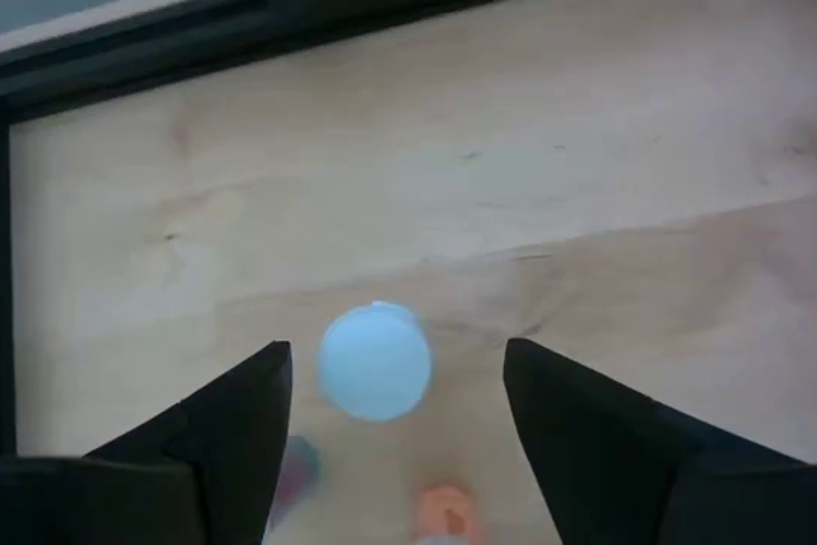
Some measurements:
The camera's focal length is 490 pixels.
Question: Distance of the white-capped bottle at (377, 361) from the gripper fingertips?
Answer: 0.5 centimeters

